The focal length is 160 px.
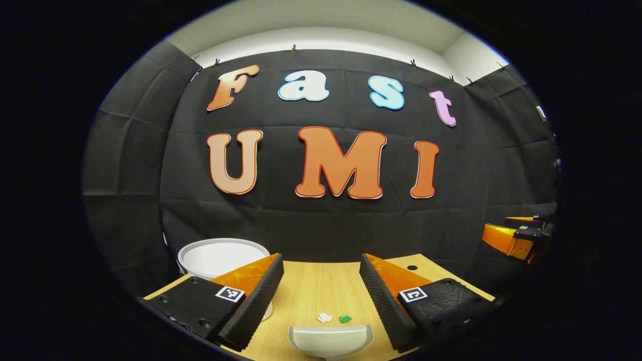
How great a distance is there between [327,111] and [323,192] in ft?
1.071

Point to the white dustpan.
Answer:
(331, 339)

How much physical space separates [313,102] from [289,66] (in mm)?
280

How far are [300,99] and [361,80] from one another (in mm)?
278

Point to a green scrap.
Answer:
(344, 319)

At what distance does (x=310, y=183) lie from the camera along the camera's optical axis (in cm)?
50.9

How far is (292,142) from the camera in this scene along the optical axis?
0.510 metres

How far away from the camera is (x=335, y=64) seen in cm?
52.5

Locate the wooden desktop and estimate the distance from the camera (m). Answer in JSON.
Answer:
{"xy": [311, 288], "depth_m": 0.386}

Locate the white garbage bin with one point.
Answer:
[221, 256]

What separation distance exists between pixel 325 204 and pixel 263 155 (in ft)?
0.928

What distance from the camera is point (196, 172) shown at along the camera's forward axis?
49.7 cm

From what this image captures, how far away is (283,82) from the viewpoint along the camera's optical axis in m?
0.520

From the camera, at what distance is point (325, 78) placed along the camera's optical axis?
52.2 centimetres

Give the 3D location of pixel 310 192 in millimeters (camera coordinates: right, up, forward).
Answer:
(-33, -38, 510)

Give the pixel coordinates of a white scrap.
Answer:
(324, 317)

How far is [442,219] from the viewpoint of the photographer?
518 mm

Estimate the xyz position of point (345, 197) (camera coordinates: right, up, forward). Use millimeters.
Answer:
(83, -57, 517)

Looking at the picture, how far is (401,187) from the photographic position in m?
0.517

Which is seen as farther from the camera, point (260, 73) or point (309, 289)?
point (260, 73)
